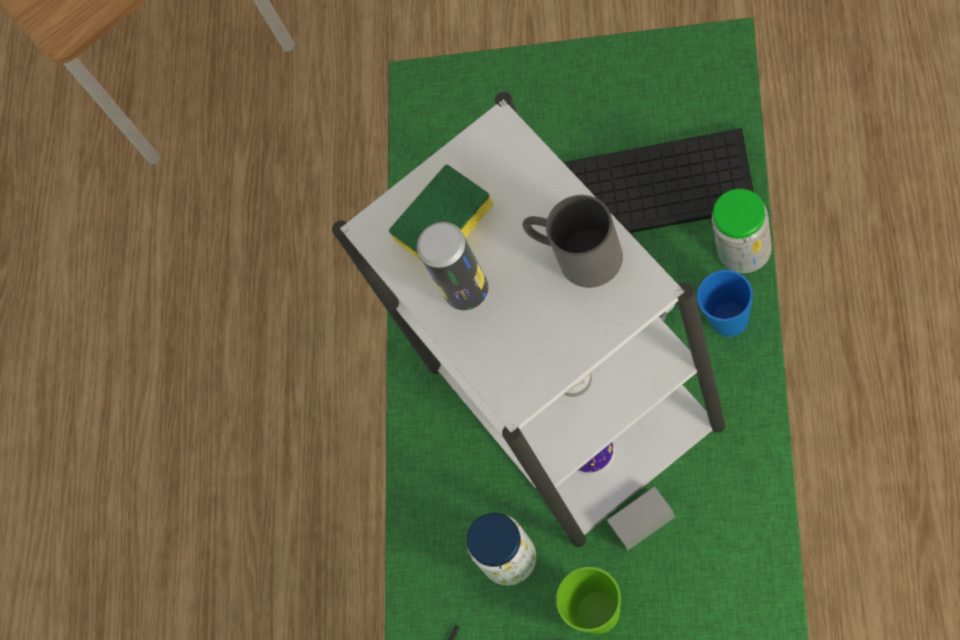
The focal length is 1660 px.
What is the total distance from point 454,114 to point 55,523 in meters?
1.317

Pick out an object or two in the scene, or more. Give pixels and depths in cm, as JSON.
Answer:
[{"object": "sponge", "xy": [442, 205], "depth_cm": 191.4}, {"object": "block", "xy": [641, 518], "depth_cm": 222.7}]

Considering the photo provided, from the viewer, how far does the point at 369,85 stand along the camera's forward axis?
3529 millimetres

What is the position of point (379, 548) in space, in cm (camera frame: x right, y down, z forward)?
(-19.0, 43.3, 314.8)

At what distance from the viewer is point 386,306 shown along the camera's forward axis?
2166 mm

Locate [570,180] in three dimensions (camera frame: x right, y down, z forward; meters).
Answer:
(0.105, -0.162, 1.925)

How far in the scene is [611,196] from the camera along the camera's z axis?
2.430m

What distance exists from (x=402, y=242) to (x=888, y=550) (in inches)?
55.47

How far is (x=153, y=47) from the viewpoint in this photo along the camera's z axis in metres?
3.682

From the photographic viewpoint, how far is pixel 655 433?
2.293 meters

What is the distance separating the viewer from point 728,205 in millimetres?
2262

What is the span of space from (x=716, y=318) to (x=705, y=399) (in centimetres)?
14.1

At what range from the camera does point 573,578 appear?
2179mm

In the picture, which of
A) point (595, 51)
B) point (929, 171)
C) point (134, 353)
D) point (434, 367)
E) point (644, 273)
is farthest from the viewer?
point (134, 353)

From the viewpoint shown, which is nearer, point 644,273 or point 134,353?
point 644,273

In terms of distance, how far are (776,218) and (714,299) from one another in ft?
3.111

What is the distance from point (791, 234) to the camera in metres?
3.206
